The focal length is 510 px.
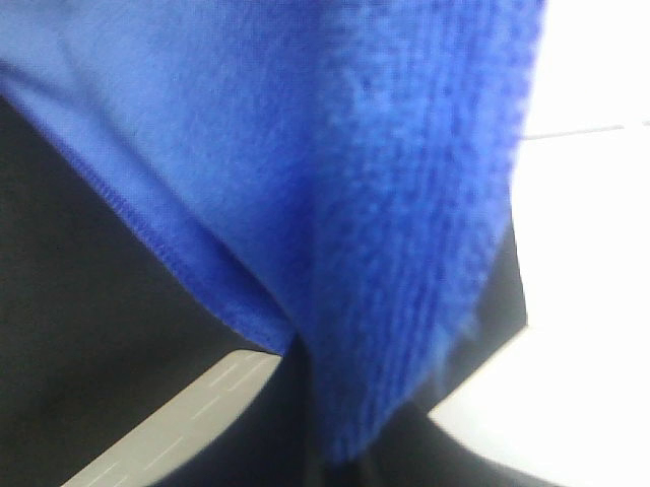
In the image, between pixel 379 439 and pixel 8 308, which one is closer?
pixel 379 439

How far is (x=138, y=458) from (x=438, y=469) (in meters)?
0.526

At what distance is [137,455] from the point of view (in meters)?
0.506

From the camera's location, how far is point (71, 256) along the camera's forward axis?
0.461 metres

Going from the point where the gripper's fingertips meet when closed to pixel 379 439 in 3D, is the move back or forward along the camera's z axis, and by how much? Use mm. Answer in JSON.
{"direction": "back", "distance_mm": 49}

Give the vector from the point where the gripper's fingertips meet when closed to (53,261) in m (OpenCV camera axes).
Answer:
(-0.239, 0.000, 0.330)

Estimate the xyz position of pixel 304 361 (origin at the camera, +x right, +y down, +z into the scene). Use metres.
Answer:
(-0.004, 0.025, 0.095)

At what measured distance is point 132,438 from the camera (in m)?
0.501

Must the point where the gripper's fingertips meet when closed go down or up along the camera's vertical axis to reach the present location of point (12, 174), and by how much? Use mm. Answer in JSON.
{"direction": "up", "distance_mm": 74}

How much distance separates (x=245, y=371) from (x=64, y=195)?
0.242 m

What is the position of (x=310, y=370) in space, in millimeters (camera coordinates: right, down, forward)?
(-3, 26, 92)

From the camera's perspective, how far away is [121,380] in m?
0.495

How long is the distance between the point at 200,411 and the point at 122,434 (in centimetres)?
7.7

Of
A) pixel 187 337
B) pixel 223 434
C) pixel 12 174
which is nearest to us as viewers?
pixel 223 434

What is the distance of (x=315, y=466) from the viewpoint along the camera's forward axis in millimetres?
67

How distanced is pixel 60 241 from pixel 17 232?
0.034m

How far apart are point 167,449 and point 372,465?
1.684 ft

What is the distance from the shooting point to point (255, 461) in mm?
65

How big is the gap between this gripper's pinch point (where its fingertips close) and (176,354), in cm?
45.2

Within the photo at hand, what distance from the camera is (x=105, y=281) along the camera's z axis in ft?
1.579

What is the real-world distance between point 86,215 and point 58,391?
15.8 centimetres

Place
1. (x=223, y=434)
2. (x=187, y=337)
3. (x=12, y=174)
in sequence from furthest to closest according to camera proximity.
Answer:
(x=187, y=337) → (x=12, y=174) → (x=223, y=434)

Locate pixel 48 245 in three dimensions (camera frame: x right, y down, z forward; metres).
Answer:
(-0.242, 0.017, 0.448)

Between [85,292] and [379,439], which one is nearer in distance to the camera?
[379,439]

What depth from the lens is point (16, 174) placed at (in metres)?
0.429

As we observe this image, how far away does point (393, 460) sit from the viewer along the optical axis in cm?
6.5

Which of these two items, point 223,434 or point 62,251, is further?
point 62,251
